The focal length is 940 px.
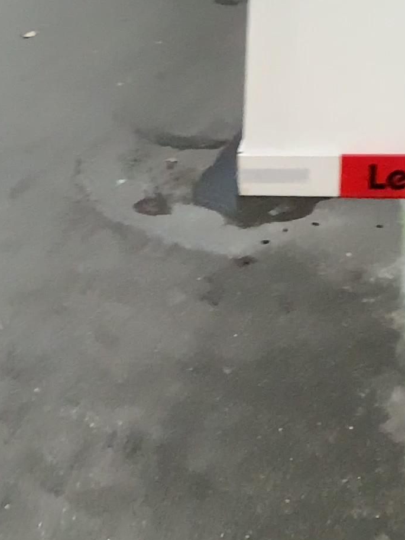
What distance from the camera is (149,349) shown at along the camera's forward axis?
94.5 inches

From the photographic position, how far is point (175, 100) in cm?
398

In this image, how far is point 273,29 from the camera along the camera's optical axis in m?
2.90

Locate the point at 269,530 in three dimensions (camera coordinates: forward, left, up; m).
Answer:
(1.84, -0.13, -0.51)

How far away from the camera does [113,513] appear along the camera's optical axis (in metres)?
1.89

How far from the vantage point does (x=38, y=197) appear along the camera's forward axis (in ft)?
10.5

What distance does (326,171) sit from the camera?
310 centimetres

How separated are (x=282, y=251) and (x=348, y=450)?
0.90m

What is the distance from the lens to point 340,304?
8.36 feet

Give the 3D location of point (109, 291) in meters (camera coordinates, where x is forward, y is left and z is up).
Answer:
(2.65, 0.26, -0.06)

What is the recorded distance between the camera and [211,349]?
7.84 feet

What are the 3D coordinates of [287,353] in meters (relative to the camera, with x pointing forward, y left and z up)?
(2.36, -0.21, -0.21)

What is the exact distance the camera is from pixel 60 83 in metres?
4.22
